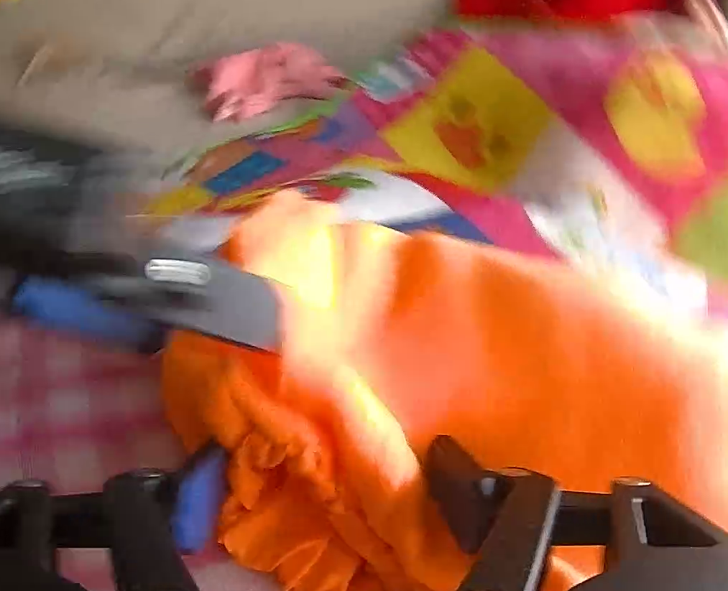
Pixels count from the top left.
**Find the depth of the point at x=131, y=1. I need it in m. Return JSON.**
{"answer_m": 1.347}

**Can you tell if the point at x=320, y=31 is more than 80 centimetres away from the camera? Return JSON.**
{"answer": true}

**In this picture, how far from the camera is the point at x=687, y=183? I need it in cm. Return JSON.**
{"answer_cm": 51.2}

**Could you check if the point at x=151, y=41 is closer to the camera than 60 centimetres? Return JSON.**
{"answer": false}

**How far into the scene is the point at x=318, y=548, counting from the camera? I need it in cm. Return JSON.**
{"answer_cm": 12.9}

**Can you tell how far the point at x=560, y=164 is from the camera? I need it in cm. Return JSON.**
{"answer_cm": 59.2}

